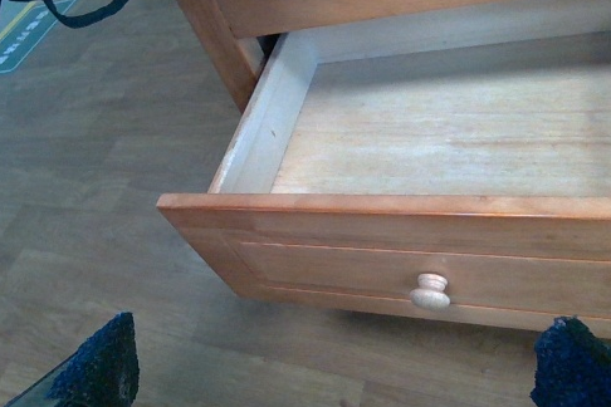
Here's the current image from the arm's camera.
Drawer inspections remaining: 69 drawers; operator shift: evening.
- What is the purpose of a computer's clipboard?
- It temporarily holds copied or cut data so that it can be pasted elsewhere.
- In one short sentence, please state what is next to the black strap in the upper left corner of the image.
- A flat teal item with a yellow line is next to the black strap.
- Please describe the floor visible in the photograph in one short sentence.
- The floor is greyish-brown with a wood-plank appearance.
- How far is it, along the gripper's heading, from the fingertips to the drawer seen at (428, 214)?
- Close to 6.3 in.
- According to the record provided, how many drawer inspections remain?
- 69 drawers
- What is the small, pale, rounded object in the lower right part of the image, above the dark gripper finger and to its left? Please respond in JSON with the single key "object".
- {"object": "knob"}
